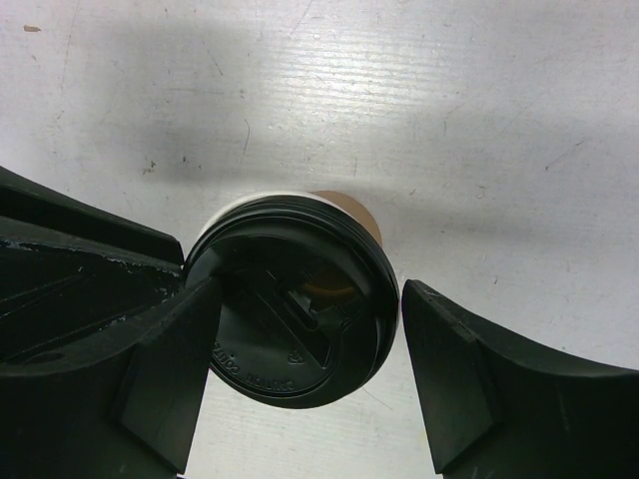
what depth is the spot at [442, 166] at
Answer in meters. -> 0.219 meters
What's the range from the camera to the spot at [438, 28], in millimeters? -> 201 millimeters
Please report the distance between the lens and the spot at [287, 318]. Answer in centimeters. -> 14.5 centimeters
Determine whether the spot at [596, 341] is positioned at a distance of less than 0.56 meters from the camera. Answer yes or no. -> Yes
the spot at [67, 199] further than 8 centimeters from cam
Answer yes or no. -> Yes
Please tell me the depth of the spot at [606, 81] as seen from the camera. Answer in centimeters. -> 19.1 centimeters
